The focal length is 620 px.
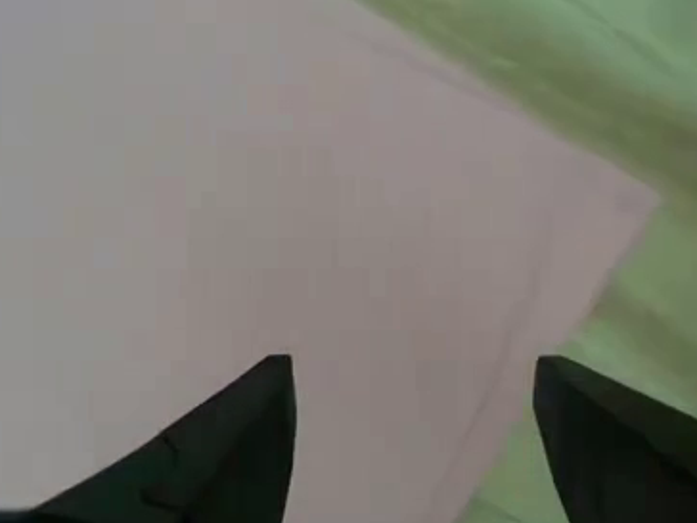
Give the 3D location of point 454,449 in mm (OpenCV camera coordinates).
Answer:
(32, 56, 184)

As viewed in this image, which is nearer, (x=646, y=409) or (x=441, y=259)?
(x=646, y=409)

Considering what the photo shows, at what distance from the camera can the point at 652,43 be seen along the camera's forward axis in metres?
0.177

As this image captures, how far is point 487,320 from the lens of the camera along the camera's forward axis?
0.182 meters

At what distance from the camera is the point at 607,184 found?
17.9cm

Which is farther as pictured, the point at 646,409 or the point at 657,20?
the point at 657,20

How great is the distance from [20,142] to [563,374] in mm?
167

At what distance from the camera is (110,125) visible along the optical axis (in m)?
0.184

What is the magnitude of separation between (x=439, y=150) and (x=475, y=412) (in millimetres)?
78

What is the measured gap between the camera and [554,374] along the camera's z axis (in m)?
0.098

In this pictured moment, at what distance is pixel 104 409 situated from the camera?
0.621 ft

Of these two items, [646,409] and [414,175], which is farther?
[414,175]

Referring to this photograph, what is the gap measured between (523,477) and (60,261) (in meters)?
0.153

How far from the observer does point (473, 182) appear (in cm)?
18.1

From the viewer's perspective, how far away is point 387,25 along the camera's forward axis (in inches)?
7.06

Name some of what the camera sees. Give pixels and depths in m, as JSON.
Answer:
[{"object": "pink sheet", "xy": [102, 219], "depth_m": 0.186}]

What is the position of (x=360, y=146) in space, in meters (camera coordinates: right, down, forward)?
(0.004, -0.033, 0.181)

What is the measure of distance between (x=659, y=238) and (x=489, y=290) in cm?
5.2
